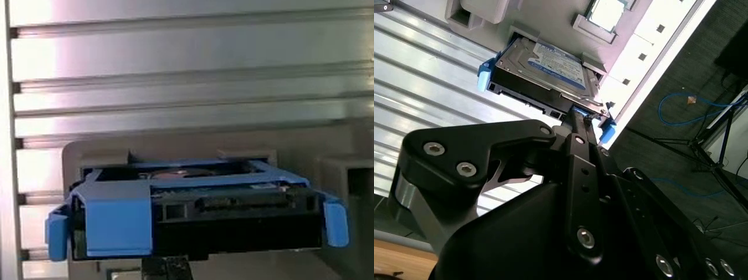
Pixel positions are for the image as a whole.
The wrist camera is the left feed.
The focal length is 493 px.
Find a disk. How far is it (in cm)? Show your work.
Pixel: (194, 210)
Opposite edges: (49, 215), (344, 204)
Apparent size = sqrt((344 - 49)**2 + (215 - 204)**2) = 295 px
True size ~ 11.4 cm
Distance from the camera = focal length * true size / apparent size = 493 * 11.4 / 295 = 19.1 cm
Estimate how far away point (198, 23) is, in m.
0.353
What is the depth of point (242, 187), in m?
0.220
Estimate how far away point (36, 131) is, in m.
0.351
